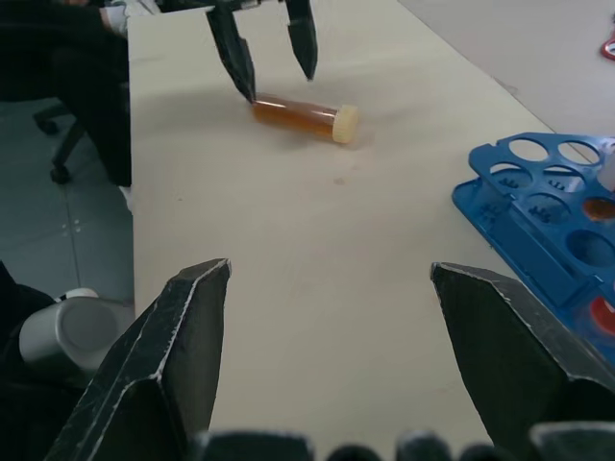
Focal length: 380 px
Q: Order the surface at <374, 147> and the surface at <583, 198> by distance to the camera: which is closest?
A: surface at <583, 198>
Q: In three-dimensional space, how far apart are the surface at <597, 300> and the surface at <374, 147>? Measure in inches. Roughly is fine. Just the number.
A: 8
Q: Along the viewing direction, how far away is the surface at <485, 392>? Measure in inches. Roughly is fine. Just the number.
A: 3
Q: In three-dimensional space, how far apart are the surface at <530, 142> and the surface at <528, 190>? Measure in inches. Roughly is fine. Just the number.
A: 5
